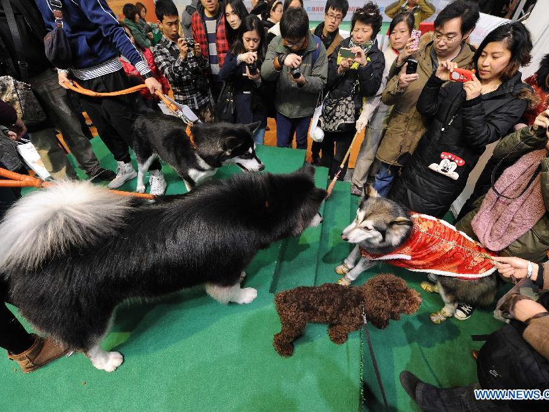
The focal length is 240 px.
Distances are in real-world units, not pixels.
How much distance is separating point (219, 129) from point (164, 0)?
2.81 m

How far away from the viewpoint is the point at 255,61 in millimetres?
2834

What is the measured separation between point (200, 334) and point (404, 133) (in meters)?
2.90

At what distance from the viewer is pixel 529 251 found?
5.89ft

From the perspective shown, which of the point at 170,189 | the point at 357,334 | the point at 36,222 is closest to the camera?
the point at 36,222

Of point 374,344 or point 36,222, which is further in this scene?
point 374,344

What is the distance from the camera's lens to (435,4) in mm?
9290

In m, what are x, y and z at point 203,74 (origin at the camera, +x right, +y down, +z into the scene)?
(-1.03, -1.90, 3.49)

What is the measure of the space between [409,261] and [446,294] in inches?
19.0

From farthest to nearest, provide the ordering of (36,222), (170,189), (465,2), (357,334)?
(170,189), (465,2), (357,334), (36,222)

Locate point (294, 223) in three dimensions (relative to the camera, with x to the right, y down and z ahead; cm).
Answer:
(14, 12, 171)

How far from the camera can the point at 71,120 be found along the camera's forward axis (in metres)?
2.84

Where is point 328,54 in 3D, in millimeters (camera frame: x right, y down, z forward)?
(748, -2088, 3269)

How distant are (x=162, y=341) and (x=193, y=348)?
25 cm

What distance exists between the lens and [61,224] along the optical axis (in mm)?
1288

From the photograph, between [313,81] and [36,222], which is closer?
[36,222]

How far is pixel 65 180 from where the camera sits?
1.56 m

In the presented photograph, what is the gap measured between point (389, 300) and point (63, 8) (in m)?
3.42

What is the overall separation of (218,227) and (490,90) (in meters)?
2.53

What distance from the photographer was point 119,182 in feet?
9.97

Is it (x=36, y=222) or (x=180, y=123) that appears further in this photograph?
(x=180, y=123)

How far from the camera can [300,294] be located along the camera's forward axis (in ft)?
4.88

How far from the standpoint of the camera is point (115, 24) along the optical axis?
2.20m
